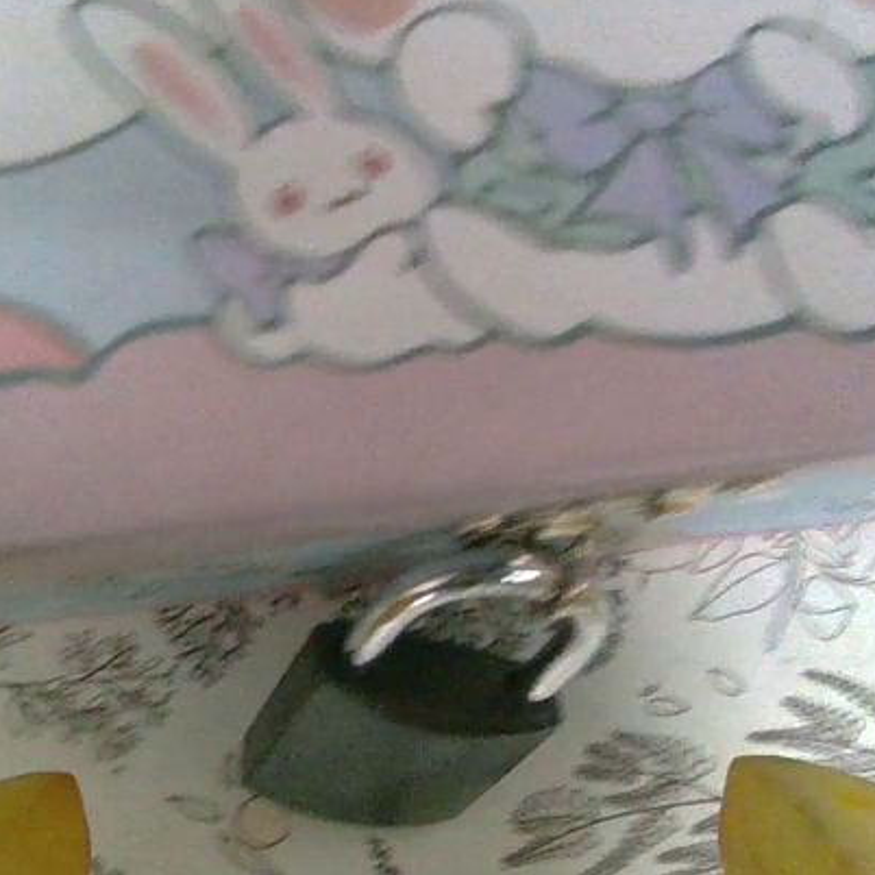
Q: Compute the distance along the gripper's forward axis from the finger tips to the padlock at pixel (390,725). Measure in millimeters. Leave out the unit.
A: 12
